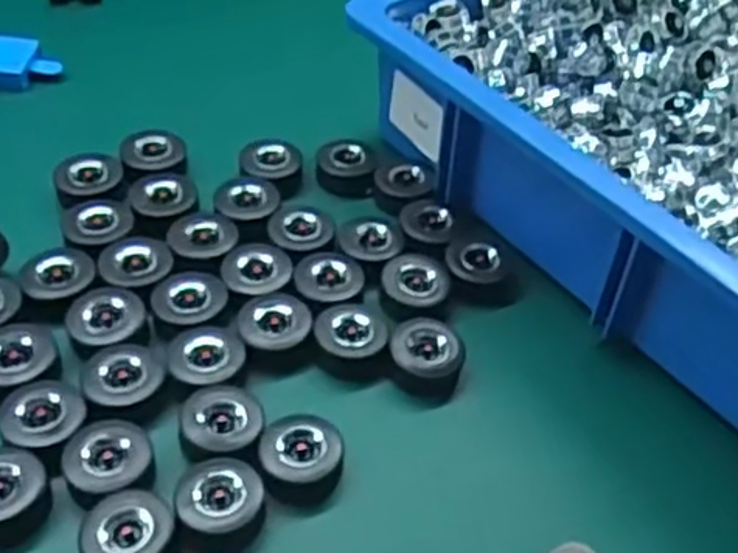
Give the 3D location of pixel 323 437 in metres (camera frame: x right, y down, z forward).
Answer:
(-0.020, 0.071, 0.416)

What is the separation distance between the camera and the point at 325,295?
0.481m

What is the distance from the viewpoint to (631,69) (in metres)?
0.536

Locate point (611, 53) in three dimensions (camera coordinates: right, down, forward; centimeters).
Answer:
(14.2, -13.1, 54.3)

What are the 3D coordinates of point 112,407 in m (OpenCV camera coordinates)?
(-0.115, 0.059, 0.423)

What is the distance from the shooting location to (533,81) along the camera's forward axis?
534 mm

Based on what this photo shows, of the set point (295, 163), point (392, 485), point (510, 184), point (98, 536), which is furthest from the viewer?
point (295, 163)

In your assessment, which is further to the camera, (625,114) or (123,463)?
(625,114)

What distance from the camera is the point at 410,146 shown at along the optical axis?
1.837ft

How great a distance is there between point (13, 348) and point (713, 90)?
409mm

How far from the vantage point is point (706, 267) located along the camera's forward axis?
1.298 ft

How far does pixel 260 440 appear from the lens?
1.367 ft

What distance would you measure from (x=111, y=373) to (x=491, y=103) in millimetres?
231

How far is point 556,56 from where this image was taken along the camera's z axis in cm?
53.6

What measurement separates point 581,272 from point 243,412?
18.4 cm

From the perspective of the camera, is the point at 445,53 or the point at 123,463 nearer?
the point at 123,463

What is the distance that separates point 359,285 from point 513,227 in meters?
0.092

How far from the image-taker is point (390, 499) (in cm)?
43.5

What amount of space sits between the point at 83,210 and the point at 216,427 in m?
0.163

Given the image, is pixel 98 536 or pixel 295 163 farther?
pixel 295 163

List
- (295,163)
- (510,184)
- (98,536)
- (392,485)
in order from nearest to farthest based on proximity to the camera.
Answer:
(98,536) → (392,485) → (510,184) → (295,163)

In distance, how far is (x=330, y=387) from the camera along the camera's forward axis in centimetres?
45.8

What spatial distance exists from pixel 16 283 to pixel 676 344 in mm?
327
